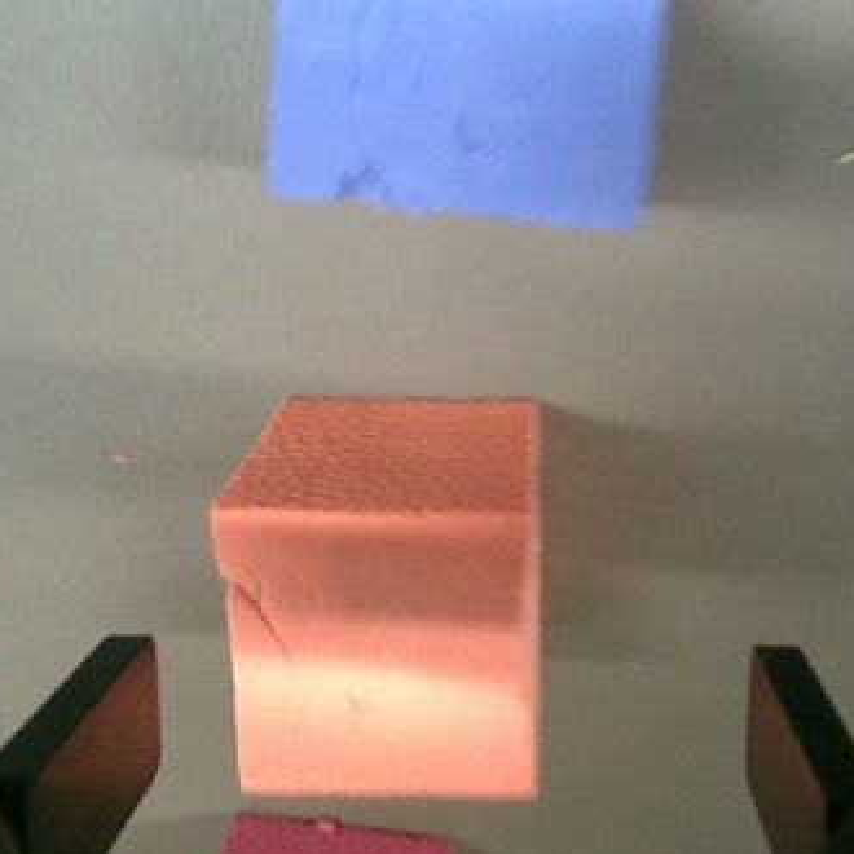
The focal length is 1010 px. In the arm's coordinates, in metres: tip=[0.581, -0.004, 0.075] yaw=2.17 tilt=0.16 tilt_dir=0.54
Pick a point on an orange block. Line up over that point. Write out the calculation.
Orange block: pixel (373, 531)
Going straight down, the gripper lands at: (463, 627)
Gap right in the picture ≈ -0.014 m
Gap up in the picture ≈ 0.020 m
Picture right, in the arm's axes = (cos(yaw), sin(yaw)) = (cos(2.17), sin(2.17)) = (-0.564, 0.826)
Picture up, in the arm's axes = (-sin(yaw), cos(yaw)) = (-0.826, -0.564)
Move = gap right · picture right + gap up · picture up = -0.014 · (-0.564, 0.826) + 0.020 · (-0.826, -0.564) = (-0.009, -0.023) m
Target = tip + move = (0.581, -0.004) + (-0.009, -0.023) = (0.572, -0.027) m
Length of the move = √((-0.009)² + (-0.023)²) = 0.025 m
Lined up before moving (within 0.02 m)? 0.025 ≥ 0.02, so no
